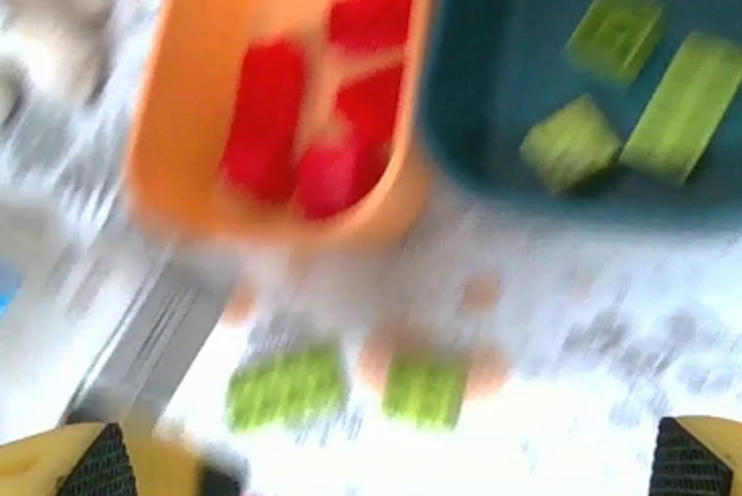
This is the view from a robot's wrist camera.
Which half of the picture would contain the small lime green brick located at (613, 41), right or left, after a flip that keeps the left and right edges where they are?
right

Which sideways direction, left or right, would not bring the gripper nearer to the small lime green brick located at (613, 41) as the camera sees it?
left

